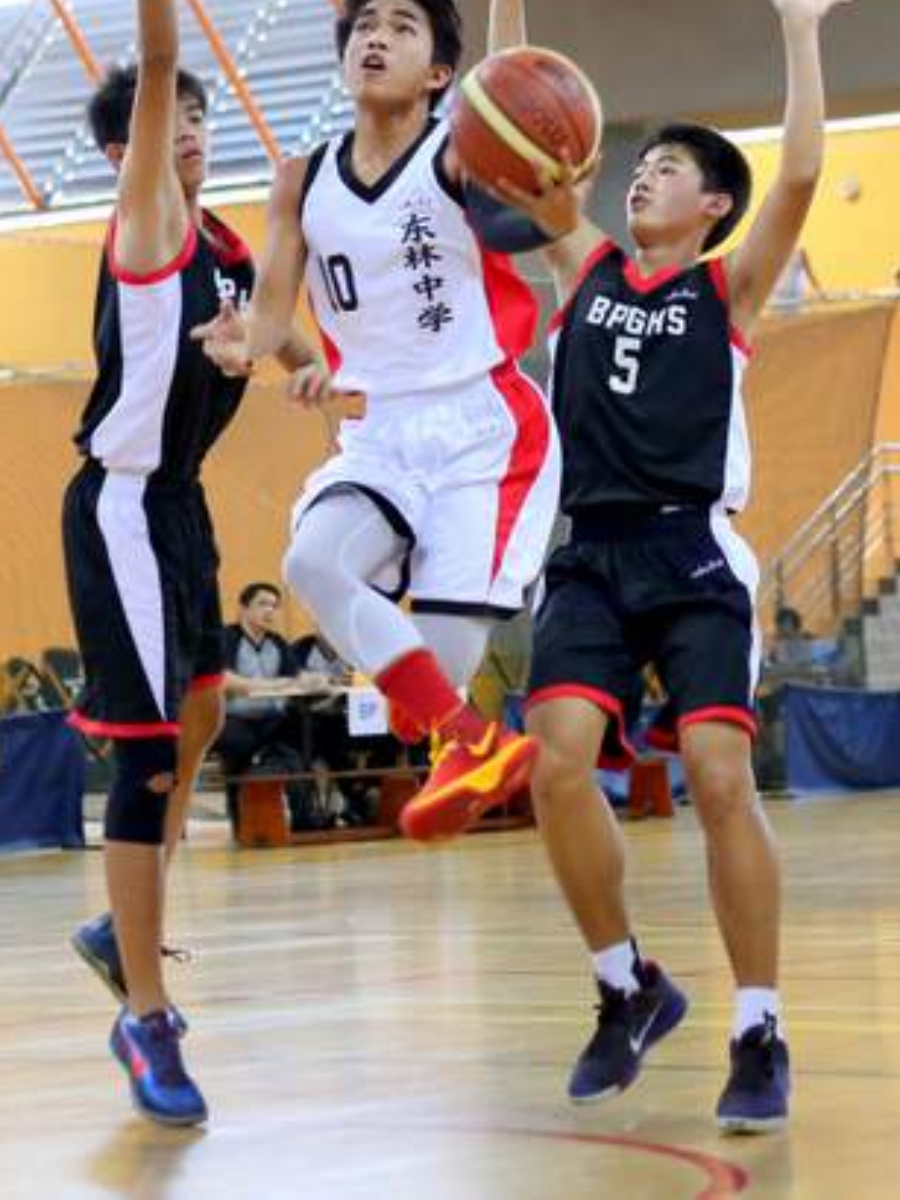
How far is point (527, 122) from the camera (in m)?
5.672
